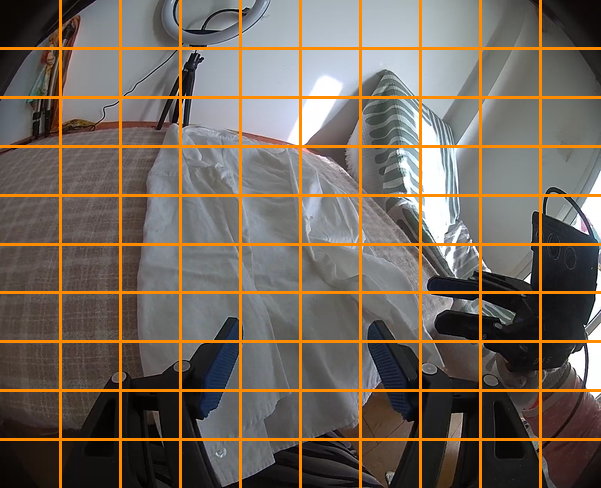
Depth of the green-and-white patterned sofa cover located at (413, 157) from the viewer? ~63.2 cm
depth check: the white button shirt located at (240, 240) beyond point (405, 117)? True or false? false
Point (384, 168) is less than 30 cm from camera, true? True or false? false
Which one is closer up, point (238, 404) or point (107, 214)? point (238, 404)
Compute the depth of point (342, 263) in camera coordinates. ~28.5 cm
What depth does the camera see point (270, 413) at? ~13.8 cm
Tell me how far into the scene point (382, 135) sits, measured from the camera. ~63.4 cm
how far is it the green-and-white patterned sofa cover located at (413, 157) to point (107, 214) ~78.0 cm
